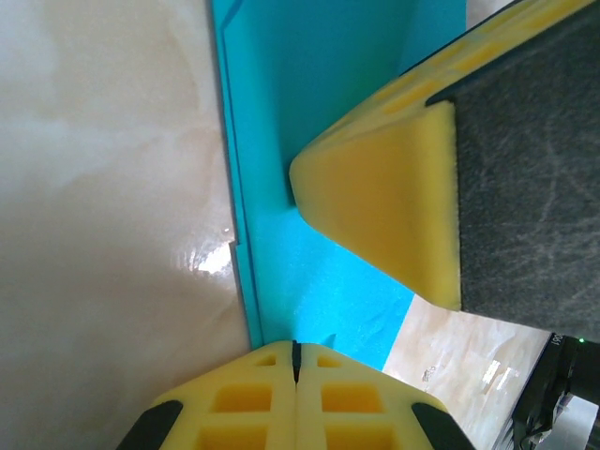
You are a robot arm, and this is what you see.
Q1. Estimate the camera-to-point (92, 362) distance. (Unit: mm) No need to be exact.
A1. Approximately 63 mm

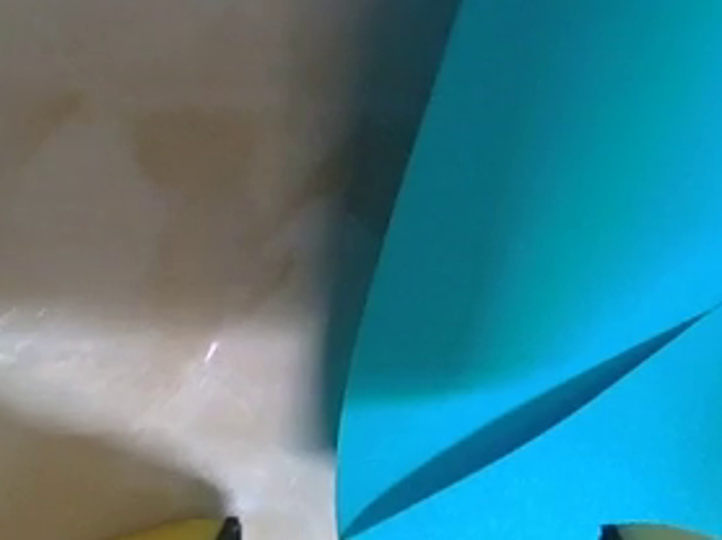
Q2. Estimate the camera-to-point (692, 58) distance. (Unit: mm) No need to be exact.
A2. Approximately 96 mm

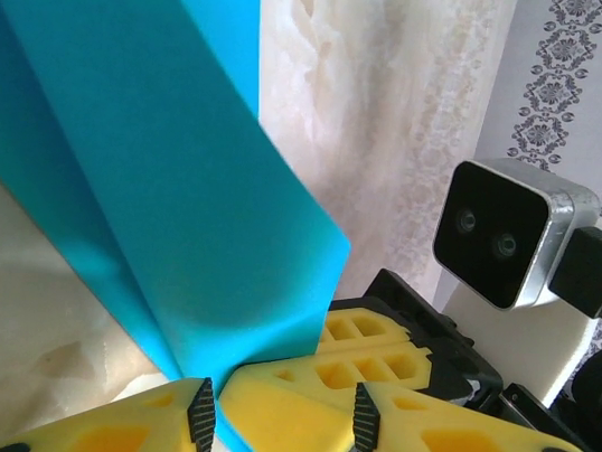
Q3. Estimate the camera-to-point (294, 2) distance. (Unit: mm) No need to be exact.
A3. Approximately 127 mm

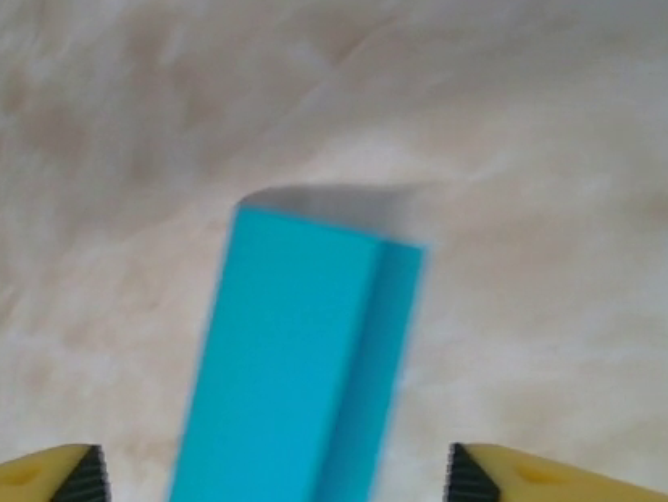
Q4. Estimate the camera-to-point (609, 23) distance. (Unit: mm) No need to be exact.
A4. Approximately 212 mm

